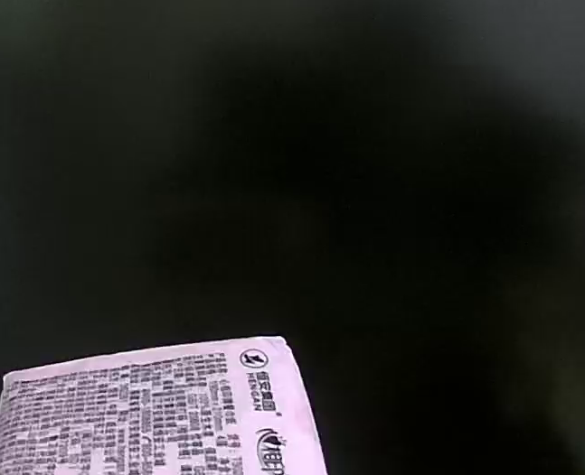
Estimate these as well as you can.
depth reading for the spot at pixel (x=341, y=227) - 19.1cm
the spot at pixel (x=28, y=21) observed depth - 16.5cm
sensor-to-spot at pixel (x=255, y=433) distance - 10.0cm
